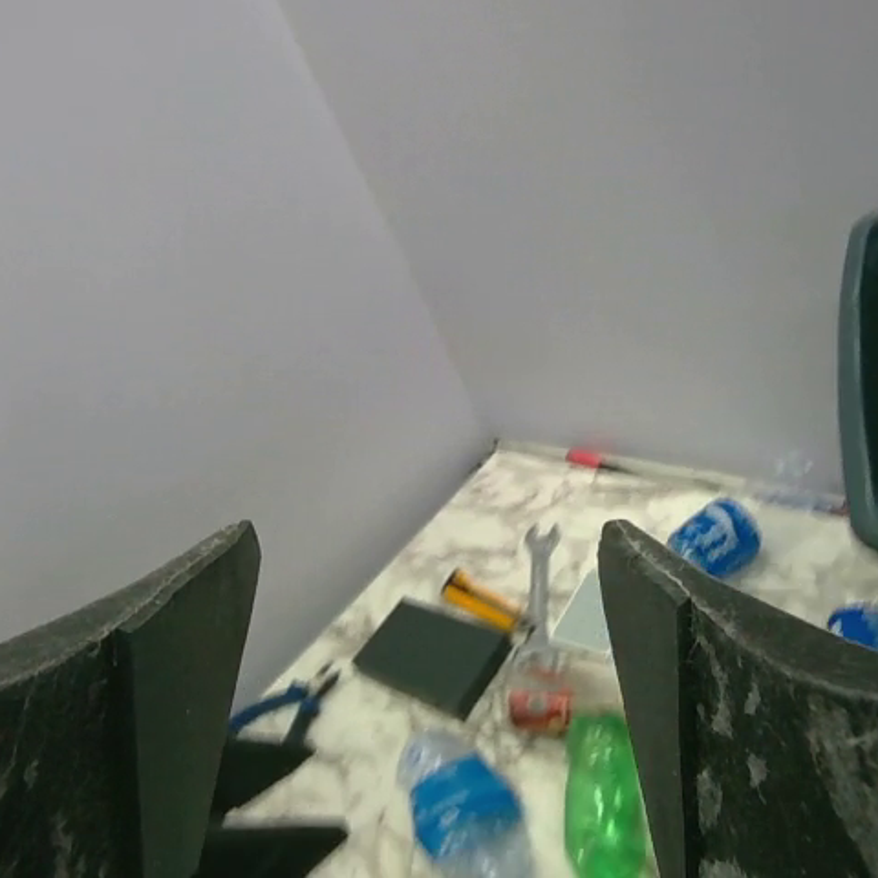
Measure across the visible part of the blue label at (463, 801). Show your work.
True size ≈ 8.2 cm
Opposite edges: (415, 825), (504, 782)
Size in pixels = √((504 − 415)² + (825 − 782)²) = 99 px
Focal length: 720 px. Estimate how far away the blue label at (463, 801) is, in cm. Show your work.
Depth = focal length × true size ÷ size in pixels = 720 × 8.2 ÷ 99 = 59.6 cm
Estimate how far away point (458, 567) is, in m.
0.89
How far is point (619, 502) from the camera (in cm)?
87.7
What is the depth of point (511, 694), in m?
0.64
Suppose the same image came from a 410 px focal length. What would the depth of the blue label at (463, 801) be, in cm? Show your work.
Depth = focal length × true size ÷ size in pixels = 410 × 8.2 ÷ 99 = 34.0 cm
